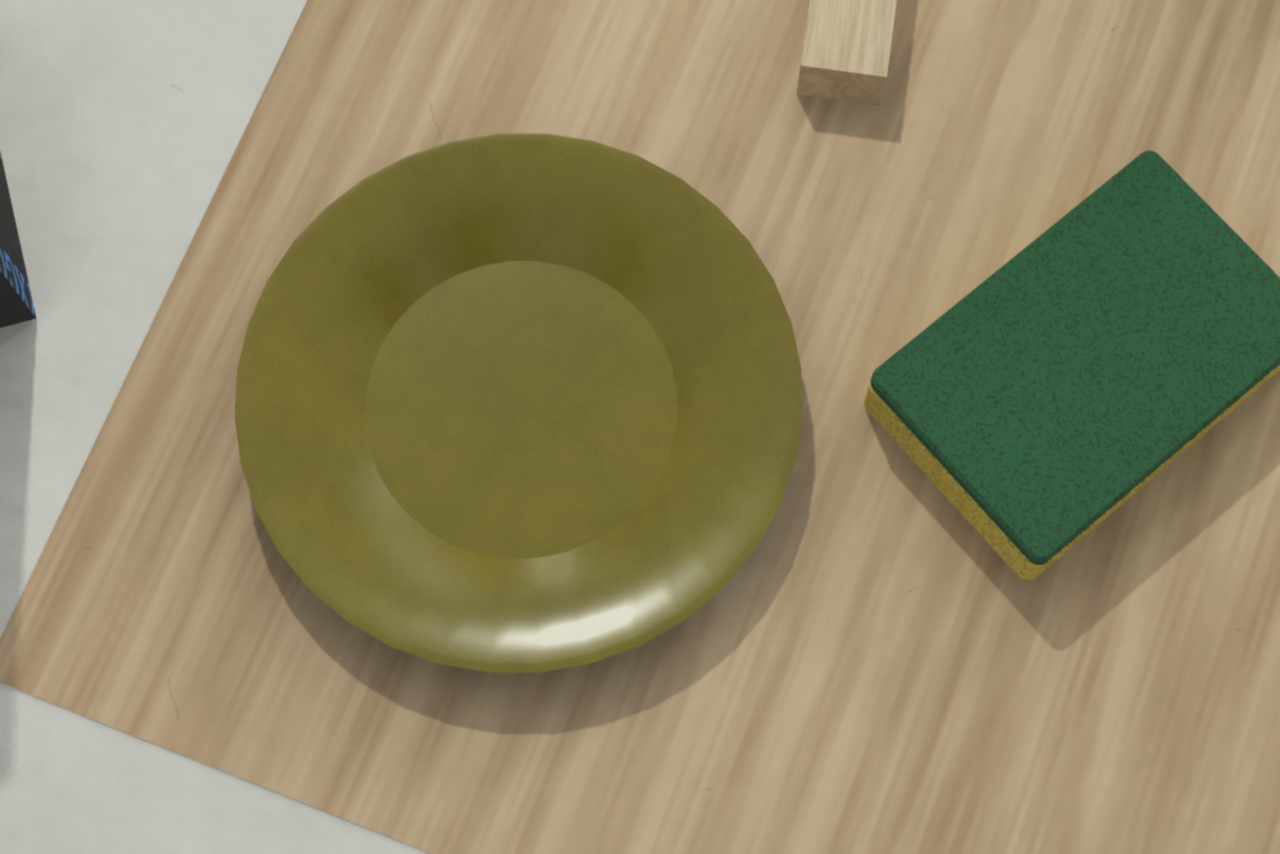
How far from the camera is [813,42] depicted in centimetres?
65.0

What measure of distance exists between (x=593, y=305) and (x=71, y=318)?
0.150m

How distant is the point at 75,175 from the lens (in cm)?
65.9

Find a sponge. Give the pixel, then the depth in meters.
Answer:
[1084,364], 0.614 meters

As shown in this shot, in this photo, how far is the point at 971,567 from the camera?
2.044ft

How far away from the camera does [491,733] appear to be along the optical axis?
60.9 cm

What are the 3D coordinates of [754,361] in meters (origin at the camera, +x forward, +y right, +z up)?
(0.627, 0.032, 0.018)

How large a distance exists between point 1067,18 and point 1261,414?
13.4cm

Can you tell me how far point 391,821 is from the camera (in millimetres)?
602

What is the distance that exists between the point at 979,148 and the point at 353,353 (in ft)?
0.633

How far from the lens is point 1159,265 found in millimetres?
623

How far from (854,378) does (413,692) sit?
153 mm

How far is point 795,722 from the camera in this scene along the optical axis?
61.0 cm

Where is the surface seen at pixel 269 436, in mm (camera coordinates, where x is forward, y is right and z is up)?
(619, -102, -3)

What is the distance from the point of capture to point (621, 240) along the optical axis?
2.104 ft
